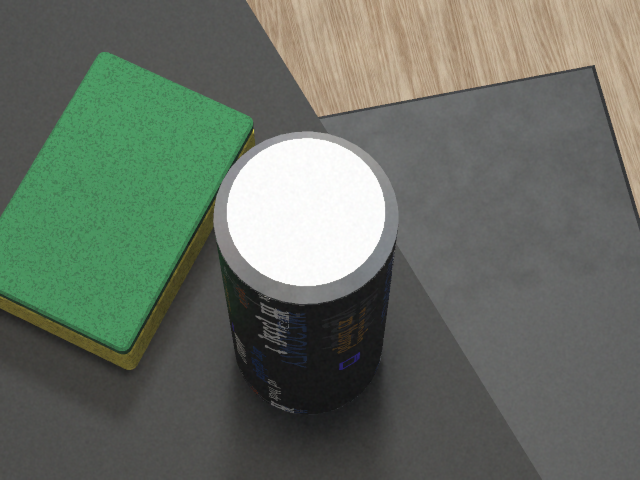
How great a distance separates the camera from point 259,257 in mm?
461

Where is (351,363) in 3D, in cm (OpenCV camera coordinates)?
(1.0, 4.0, 53.2)

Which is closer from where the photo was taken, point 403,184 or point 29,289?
point 29,289

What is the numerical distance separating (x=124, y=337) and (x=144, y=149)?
2.78 inches

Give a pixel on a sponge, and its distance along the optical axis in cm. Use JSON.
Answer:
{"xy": [117, 208], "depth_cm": 58.1}

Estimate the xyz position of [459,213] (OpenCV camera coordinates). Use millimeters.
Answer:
(52, -10, 610)

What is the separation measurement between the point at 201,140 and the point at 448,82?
89.5 centimetres

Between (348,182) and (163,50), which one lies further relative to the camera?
(163,50)

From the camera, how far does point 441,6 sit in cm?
149.2

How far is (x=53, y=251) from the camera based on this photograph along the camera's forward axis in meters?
0.58

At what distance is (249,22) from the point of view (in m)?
0.64

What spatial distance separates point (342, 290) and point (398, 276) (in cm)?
14.2

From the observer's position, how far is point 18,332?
593mm

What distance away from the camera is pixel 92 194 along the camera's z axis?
22.97 inches

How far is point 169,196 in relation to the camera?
0.58 metres

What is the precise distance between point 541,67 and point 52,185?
944 millimetres

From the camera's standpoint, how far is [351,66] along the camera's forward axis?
1.47m

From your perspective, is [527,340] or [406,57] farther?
[406,57]
